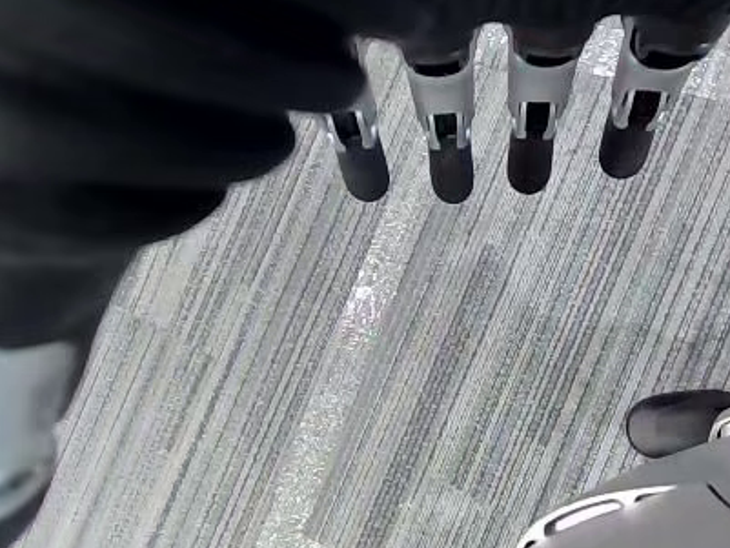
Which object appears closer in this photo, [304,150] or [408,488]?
[408,488]

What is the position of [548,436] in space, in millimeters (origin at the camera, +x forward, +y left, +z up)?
(547, -190, -168)

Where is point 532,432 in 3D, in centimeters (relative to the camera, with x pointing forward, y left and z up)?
(55.4, -17.5, -16.6)

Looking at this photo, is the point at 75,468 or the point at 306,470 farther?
the point at 75,468

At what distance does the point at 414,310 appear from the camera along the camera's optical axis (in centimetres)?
62.8

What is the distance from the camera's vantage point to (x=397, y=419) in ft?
2.024

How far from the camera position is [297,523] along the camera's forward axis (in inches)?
25.60

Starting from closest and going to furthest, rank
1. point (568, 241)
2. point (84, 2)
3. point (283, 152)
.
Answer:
point (84, 2)
point (283, 152)
point (568, 241)

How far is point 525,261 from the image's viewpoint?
582mm

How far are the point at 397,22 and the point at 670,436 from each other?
1.700 feet

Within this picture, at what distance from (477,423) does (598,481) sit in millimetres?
132

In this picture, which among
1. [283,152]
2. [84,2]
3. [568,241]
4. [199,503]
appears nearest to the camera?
[84,2]

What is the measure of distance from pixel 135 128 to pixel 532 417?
0.556 m

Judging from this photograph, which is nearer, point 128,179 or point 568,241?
point 128,179

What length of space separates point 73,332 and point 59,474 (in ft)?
2.832

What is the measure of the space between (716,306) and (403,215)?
0.348 m

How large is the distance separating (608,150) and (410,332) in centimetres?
48.2

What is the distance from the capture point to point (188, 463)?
72.5 cm

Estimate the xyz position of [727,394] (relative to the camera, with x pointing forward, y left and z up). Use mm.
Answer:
(475, -337, -112)

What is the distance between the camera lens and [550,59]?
0.128 metres

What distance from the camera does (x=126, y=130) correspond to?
6.4 centimetres

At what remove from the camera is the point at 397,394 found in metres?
0.621

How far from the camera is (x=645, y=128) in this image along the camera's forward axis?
0.467 ft
